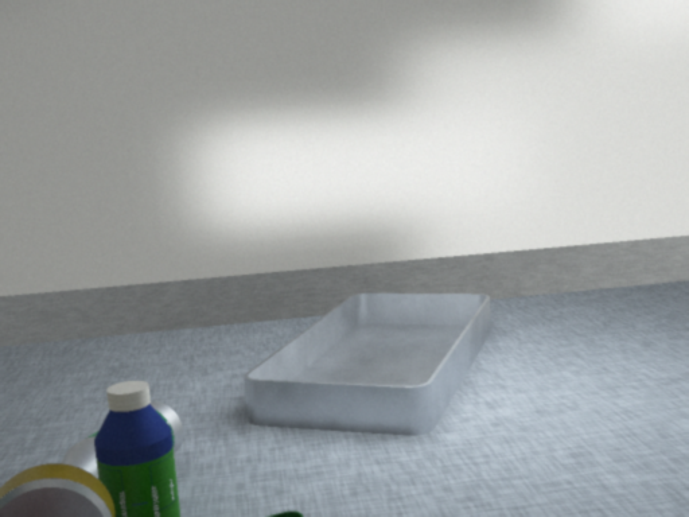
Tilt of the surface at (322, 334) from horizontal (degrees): 90°
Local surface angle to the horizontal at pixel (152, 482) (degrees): 90°
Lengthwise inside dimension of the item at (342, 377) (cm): 38.4 cm
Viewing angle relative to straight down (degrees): 80°
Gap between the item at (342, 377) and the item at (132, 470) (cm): 20.3 cm
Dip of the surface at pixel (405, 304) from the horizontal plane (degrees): 90°
